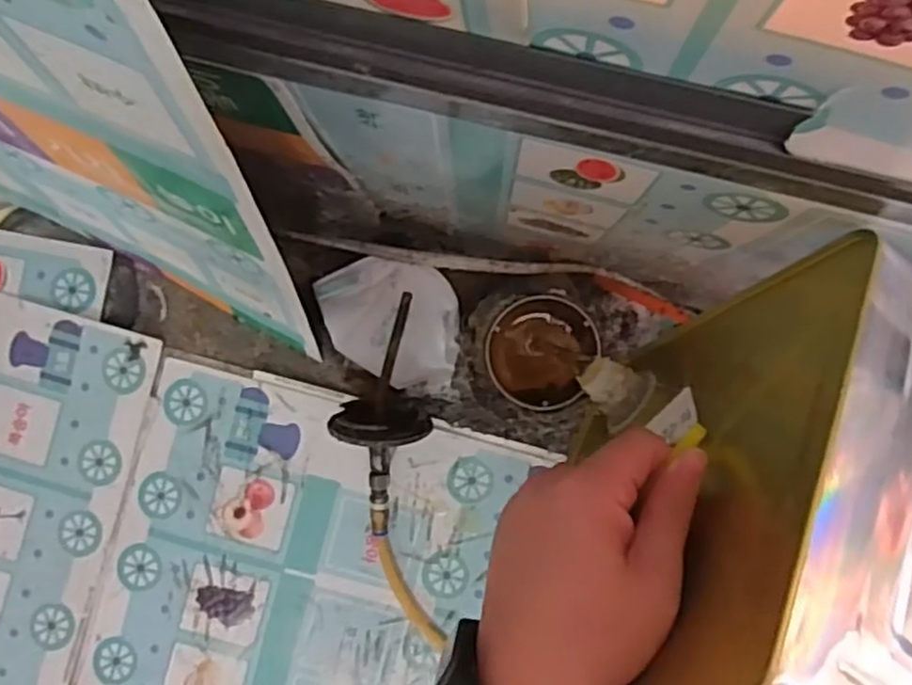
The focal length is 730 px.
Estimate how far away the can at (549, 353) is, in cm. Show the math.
Edge pixels: (482, 349), (601, 349)
True size ≈ 9.3 cm
Size in pixels = 601 − 482 = 119 px
Depth = focal length × true size ÷ size in pixels = 730 × 9.3 ÷ 119 = 57.1 cm
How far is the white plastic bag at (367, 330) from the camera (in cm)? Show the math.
Edge pixels: (321, 313), (459, 314)
True size ≈ 11.8 cm
Size in pixels = √((459 − 321)² + (314 − 313)²) = 138 px
Depth = focal length × true size ÷ size in pixels = 730 × 11.8 ÷ 138 = 62.4 cm
